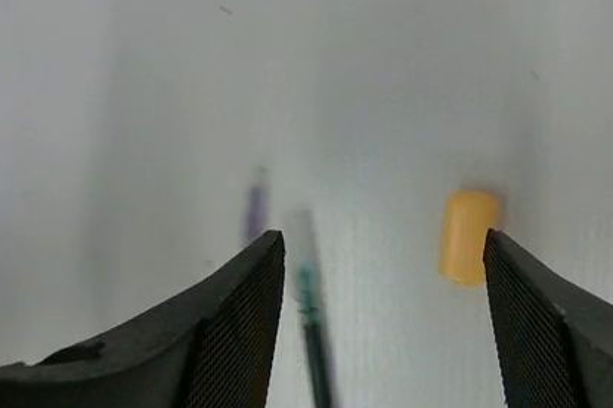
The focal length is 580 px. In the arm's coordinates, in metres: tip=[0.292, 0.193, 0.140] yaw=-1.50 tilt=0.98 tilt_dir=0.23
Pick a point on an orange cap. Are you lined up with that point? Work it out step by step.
Orange cap: at (471, 210)
Where the gripper would land if lowered vertically: (444, 235)
Gap right in the image ≈ 0.013 m
Gap up in the image ≈ 0.011 m
Image right, in the arm's axes = (cos(yaw), sin(yaw)) = (cos(-1.50), sin(-1.50)) = (0.071, -0.997)
Image up, in the arm's axes = (-sin(yaw), cos(yaw)) = (0.997, 0.071)
Move = gap right × image right + gap up × image up = 0.013 × (0.071, -0.997) + 0.011 × (0.997, 0.071) = (0.012, -0.012) m
Target = tip + move = (0.292, 0.193) + (0.012, -0.012) = (0.304, 0.181) m
Length of the move = √(0.012² + (-0.012)²) = 0.017 m
Lined up (within 0.02 m)? 0.017 < 0.02, so yes
